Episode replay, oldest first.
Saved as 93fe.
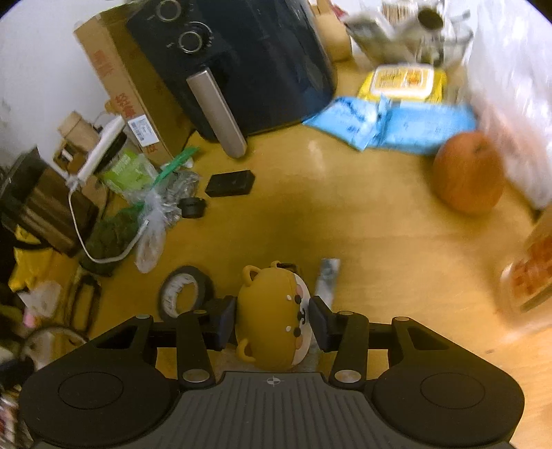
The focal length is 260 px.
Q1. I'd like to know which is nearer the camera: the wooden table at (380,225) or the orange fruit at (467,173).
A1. The nearer one is the orange fruit.

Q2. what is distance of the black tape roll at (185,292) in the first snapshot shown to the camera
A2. The black tape roll at (185,292) in the first snapshot shown sits about 29.4 cm away.

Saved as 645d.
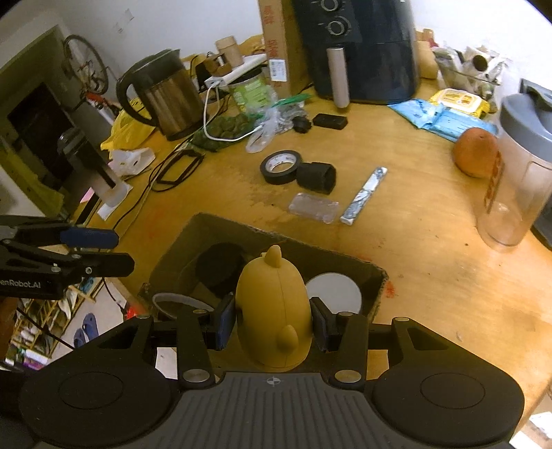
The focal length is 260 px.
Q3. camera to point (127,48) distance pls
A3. About 120.6 cm.

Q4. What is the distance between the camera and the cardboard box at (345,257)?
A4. The depth is 21.8 cm.

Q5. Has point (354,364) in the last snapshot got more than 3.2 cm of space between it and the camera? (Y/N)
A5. Y

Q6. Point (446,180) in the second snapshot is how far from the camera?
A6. Its depth is about 32.0 cm.

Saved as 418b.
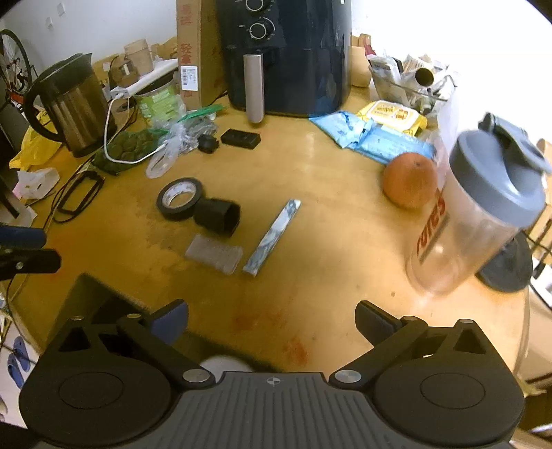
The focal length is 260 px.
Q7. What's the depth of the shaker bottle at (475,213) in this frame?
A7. I'd estimate 14.5 cm.

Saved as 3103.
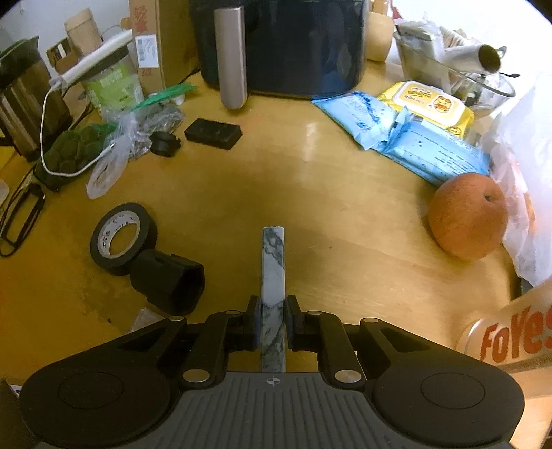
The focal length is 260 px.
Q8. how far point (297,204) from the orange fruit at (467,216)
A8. It's about 15.4 cm.

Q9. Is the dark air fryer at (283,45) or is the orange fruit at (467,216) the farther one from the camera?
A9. The dark air fryer is deeper.

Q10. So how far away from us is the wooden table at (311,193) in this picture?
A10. Estimated at 24.7 cm.

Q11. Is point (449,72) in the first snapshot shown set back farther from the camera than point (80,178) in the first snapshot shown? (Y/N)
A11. N

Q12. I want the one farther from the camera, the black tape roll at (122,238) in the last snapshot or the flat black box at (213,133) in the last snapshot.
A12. Probably the flat black box.

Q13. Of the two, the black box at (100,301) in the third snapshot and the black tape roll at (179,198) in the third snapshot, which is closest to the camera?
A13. The black box is closer to the camera.

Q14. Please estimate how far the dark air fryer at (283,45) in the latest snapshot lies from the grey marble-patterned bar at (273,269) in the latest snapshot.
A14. Just about 28.0 cm.

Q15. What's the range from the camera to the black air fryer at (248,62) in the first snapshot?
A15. Roughly 27.7 cm.

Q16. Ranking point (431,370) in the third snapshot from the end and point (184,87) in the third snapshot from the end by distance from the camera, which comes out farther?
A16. That would be point (184,87) in the third snapshot from the end.

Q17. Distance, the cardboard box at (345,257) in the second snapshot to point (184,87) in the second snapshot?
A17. Looks like 66.7 cm.

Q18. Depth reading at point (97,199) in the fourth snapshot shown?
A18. The depth is 26.7 cm.

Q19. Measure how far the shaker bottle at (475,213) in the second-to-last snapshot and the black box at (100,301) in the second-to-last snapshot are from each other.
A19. Estimated: 37.4 cm.

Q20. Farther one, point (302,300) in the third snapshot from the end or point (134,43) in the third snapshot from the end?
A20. Point (134,43) in the third snapshot from the end sits farther back.

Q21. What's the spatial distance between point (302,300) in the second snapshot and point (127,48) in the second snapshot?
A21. Looks like 201.7 cm.

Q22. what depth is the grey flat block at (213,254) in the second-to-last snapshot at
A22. Its depth is about 30.6 cm.

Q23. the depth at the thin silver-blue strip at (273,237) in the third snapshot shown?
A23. 30.8 cm.

